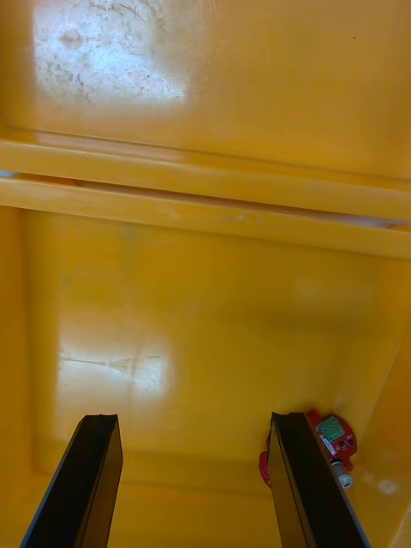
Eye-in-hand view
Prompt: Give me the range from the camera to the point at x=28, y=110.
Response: The depth of the point at x=28, y=110 is 21.8 centimeters.

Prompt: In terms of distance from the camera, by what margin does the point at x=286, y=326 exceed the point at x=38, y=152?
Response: The distance from the camera to the point at x=286, y=326 minus the distance to the point at x=38, y=152 comes out to 9.8 centimeters.

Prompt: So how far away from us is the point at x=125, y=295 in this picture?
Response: The point at x=125, y=295 lies at roughly 26.0 centimeters from the camera.

